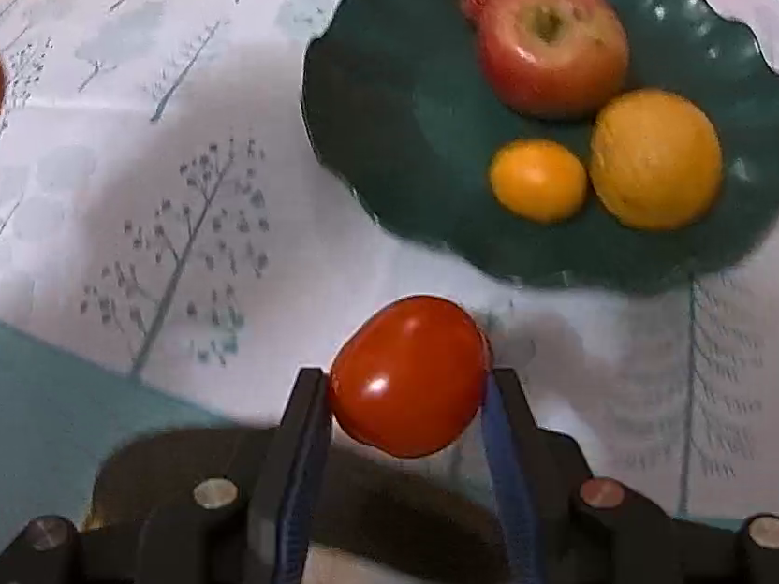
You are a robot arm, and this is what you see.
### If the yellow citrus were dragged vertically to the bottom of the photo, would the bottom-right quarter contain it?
yes

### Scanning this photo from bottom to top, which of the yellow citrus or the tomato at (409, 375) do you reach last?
the yellow citrus

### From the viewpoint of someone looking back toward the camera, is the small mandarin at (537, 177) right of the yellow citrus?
yes

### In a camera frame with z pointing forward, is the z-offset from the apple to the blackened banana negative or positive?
negative

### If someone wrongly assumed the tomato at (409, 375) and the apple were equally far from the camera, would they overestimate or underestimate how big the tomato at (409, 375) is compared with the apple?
overestimate

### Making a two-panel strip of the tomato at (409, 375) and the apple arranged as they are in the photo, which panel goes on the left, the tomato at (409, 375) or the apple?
the tomato

